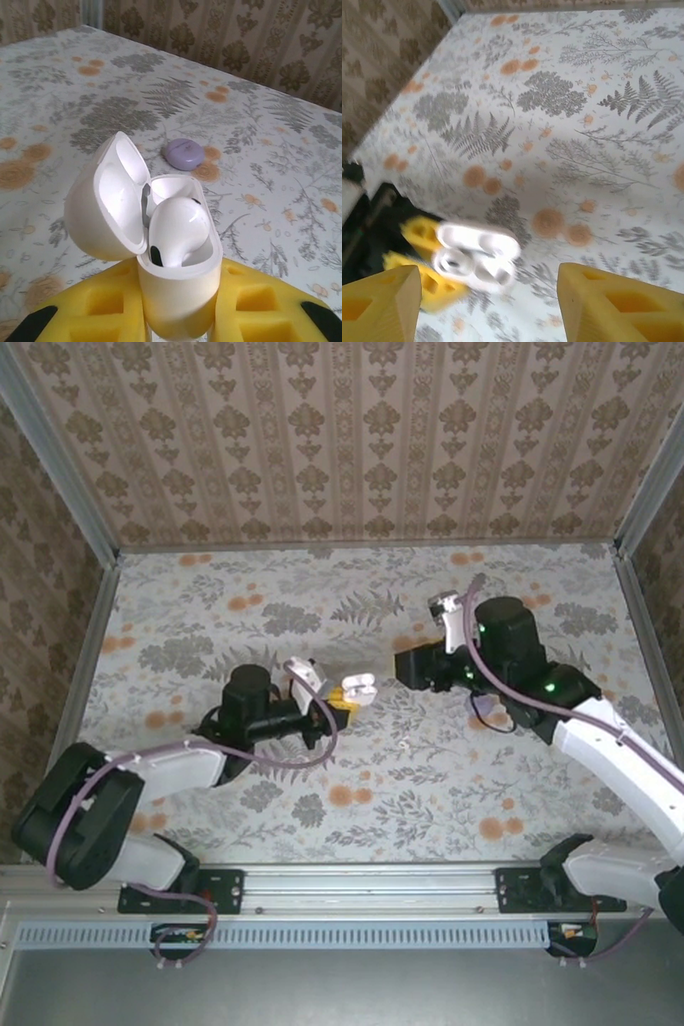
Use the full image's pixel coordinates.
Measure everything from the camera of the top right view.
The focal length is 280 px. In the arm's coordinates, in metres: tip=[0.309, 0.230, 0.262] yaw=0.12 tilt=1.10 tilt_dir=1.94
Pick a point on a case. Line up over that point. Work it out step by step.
Case: pixel (473, 256)
Going straight down, the gripper lands at: (596, 330)
Offset right in the image ≈ -0.054 m
Offset up in the image ≈ 0.039 m
Image right, in the arm's axes = (cos(yaw), sin(yaw)) = (cos(0.12), sin(0.12)) = (0.993, 0.120)
Image up, in the arm's axes = (-sin(yaw), cos(yaw)) = (-0.120, 0.993)
Move = offset right * image right + offset up * image up = -0.054 * (0.993, 0.120) + 0.039 * (-0.120, 0.993) = (-0.058, 0.032) m
New position = tip + move = (0.309, 0.230) + (-0.058, 0.032) = (0.251, 0.262) m
Length of the move = sqrt((-0.058)^2 + 0.032^2) = 0.066 m
Already lined up (within 0.02 m)? 0.066 >= 0.02, so no
